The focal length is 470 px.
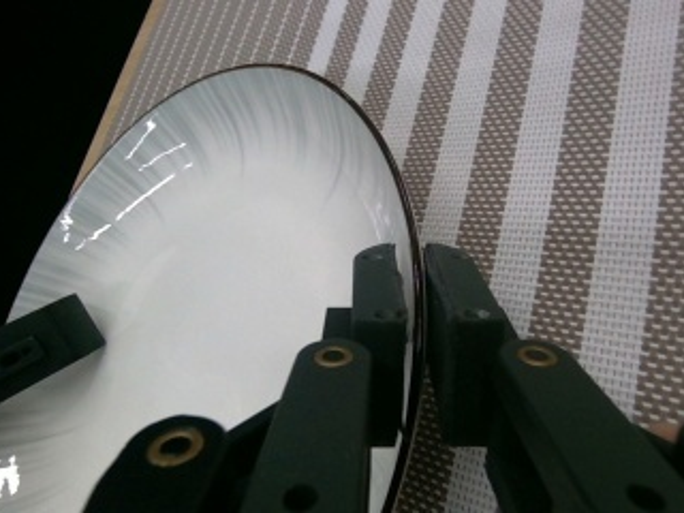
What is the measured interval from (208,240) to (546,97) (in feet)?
0.406

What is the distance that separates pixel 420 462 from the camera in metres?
0.106

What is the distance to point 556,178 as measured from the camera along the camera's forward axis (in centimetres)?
11.0

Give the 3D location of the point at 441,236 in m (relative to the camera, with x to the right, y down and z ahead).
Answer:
(0.027, -0.005, 0.124)

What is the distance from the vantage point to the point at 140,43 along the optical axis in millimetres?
295

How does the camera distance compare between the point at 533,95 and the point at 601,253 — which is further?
the point at 533,95

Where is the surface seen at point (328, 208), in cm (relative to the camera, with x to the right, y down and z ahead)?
(-0.4, -1.4, 13.7)

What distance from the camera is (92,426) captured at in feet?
0.582

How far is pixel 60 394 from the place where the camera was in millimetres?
184

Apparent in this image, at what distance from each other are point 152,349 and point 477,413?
139 millimetres

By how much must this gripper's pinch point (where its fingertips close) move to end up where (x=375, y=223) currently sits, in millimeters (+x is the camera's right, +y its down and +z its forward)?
(-8, -15, 5)

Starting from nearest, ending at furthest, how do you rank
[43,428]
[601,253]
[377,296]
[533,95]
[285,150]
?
[377,296], [601,253], [533,95], [285,150], [43,428]

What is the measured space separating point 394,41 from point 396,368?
0.417 ft

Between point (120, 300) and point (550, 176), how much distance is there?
168 millimetres

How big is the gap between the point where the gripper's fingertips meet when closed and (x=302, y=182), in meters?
0.057

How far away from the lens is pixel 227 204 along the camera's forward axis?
17.5cm

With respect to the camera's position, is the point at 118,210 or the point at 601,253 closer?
the point at 601,253

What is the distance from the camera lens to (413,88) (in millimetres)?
147

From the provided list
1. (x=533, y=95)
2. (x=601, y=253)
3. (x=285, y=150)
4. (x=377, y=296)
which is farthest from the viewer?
(x=285, y=150)

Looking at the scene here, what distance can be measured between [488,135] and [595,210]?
1.45 inches

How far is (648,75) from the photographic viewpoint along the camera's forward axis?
0.105 meters

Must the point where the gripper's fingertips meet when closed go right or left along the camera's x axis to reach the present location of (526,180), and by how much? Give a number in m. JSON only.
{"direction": "right", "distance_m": 0.031}

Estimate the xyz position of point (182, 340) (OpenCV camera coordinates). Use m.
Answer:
(-0.056, 0.030, 0.169)

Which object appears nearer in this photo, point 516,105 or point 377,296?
point 377,296

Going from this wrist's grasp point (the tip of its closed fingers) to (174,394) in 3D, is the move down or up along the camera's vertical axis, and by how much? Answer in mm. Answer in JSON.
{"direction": "down", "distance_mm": 41}

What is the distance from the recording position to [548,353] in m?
0.068

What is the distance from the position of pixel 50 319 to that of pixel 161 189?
61 millimetres
